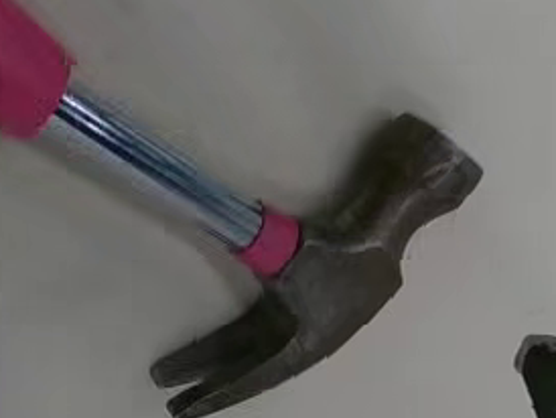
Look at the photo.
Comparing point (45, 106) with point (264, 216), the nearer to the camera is point (45, 106).
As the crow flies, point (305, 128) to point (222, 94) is 0.018 m.
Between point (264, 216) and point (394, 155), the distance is 0.028 m.
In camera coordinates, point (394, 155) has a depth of 0.154 m.
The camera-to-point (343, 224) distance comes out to 0.155 m.
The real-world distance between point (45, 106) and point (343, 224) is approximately 0.063 m.
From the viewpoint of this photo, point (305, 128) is 0.147 m away.
